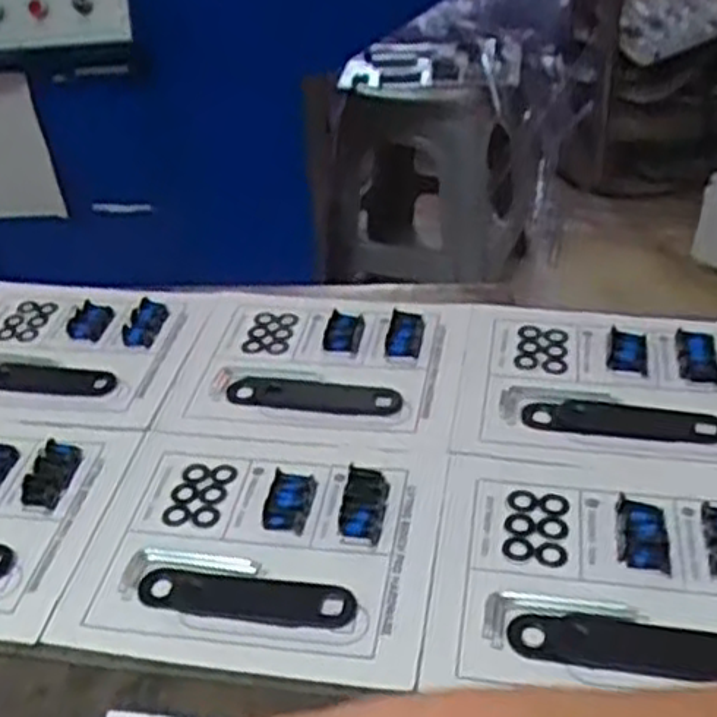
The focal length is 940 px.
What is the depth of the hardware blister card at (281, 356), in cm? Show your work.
Endpoints: (163, 407), (439, 423)
Physical size ≈ 22.2 cm
Size in the image = √((439 − 163)² + (423 − 407)²) = 276 px
Depth = focal length × physical size / size in the image = 940 × 22.2 / 276 = 75.6 cm
